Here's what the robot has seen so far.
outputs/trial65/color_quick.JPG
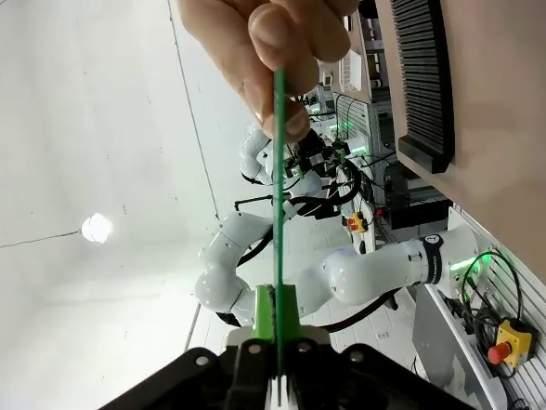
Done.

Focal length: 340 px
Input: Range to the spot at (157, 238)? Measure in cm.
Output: 560 centimetres.
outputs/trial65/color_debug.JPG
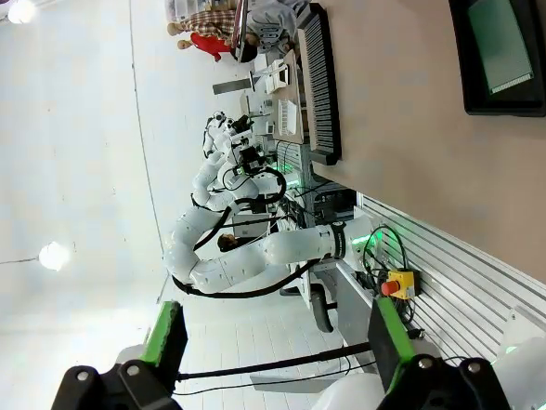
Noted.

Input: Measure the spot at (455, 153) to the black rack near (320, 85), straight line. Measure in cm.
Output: 60 centimetres.
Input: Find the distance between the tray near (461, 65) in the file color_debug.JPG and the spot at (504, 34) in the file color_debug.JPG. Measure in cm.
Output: 8 centimetres.
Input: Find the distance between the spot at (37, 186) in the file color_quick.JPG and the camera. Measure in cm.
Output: 455 centimetres.
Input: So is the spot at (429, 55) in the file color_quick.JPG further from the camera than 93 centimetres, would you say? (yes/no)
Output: No.
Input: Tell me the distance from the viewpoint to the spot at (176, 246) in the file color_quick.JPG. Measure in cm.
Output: 551 centimetres.
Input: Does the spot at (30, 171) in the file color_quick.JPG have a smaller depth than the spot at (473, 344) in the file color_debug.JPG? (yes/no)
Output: No.
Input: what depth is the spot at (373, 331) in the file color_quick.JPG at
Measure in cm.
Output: 302 centimetres.
